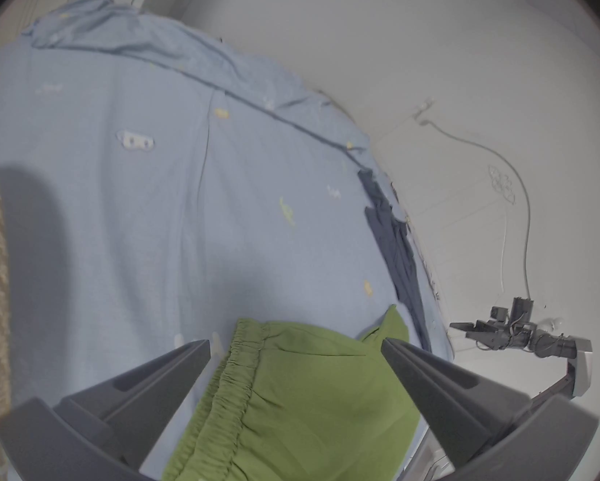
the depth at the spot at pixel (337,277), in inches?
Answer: Approx. 12.2 in.
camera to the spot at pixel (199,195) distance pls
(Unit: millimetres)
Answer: Approx. 203 mm.
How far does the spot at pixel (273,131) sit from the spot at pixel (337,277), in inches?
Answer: Approx. 13.9 in.
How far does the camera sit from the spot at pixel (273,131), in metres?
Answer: Approx. 0.404 m.
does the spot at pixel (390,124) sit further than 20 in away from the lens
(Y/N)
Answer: Y.
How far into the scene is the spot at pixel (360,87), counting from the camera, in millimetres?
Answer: Approx. 1260 mm.
